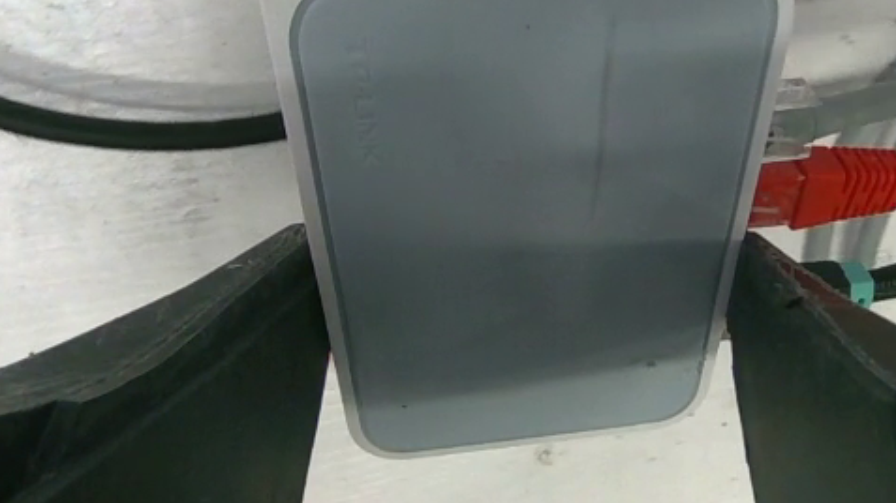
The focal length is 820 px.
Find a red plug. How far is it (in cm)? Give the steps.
Position in the image: (838, 184)
Opposite edges: (830, 149), (830, 222)
Span in pixels = 222 − 149 = 73 px
Actual span ≈ 1.3 cm
Depth = focal length × actual span / span in pixels = 820 × 1.3 / 73 = 14.6 cm
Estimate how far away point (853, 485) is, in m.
0.081
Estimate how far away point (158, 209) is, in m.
0.183
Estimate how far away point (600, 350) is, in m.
0.144
